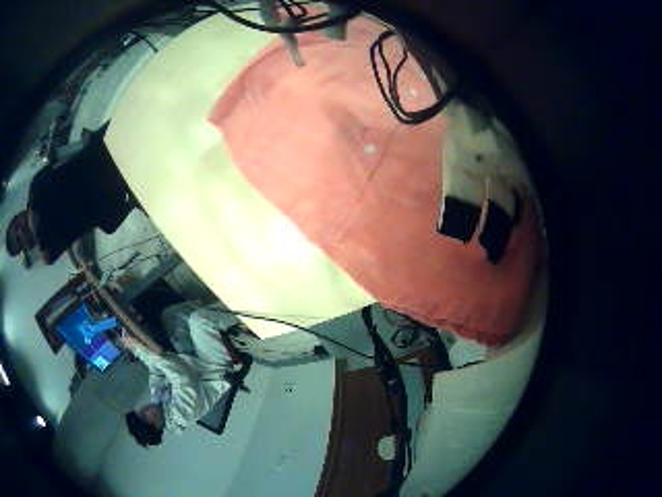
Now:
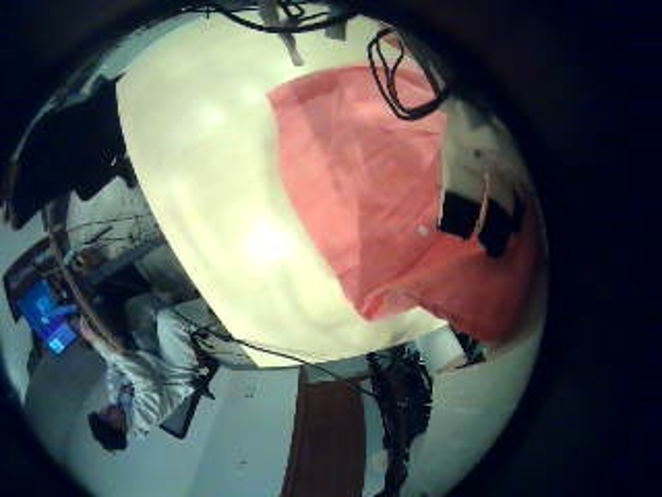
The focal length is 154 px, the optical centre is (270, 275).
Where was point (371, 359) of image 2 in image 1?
[367, 320]
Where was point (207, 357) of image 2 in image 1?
[242, 354]
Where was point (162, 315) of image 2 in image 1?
[193, 317]
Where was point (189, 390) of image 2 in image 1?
[225, 386]
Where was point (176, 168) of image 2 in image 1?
[162, 190]
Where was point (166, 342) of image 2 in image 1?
[199, 341]
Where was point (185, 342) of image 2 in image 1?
[216, 339]
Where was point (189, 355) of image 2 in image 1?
[220, 351]
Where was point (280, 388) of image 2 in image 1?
[317, 382]
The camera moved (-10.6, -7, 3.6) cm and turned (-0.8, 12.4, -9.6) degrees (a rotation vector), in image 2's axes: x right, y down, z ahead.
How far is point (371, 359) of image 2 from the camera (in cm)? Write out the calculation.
Match in image 1: (367, 320)
Lens distortion: too large to triangulate
Estimated depth ≈ 27.4 cm
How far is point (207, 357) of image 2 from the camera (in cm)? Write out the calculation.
Match in image 1: (242, 354)
Lens distortion: too large to triangulate
Estimated depth ≈ 103.8 cm
